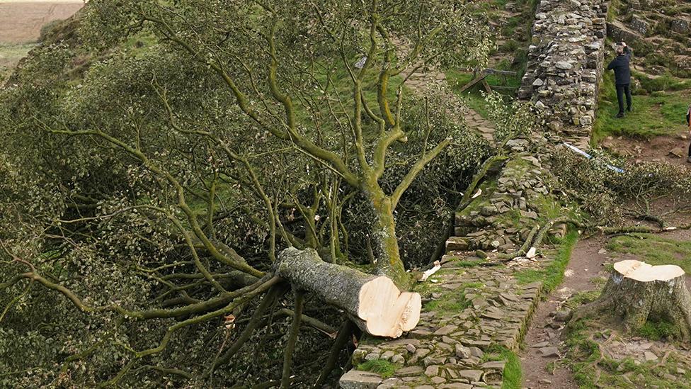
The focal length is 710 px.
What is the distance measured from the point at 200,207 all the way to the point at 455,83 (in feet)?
27.0

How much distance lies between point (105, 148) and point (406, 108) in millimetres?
8071

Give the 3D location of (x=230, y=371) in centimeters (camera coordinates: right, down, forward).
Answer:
(-198, 304, 1220)

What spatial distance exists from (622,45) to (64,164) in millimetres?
14393

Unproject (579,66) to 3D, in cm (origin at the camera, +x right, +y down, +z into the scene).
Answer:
(602, -330, 1823)

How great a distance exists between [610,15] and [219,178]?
564 inches

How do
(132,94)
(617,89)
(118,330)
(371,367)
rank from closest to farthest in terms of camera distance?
(371,367), (118,330), (132,94), (617,89)

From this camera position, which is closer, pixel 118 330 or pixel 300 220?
pixel 118 330

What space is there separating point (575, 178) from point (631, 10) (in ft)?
32.5

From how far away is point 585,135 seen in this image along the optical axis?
16.8 metres

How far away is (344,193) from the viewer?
623 inches

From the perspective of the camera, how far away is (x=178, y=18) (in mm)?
14875

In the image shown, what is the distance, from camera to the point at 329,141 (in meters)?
15.6

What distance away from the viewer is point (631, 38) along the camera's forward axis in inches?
843

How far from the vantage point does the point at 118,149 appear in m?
15.1

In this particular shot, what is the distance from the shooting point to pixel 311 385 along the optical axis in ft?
37.7

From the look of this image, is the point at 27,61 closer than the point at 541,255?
No

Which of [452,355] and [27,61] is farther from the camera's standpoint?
[27,61]

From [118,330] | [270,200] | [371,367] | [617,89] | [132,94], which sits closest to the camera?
[371,367]

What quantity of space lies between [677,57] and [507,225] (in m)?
11.0

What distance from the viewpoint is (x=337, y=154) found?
14.4 meters

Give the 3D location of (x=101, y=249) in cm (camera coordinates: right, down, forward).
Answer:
(-434, 97, 1261)

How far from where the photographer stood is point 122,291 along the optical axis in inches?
457
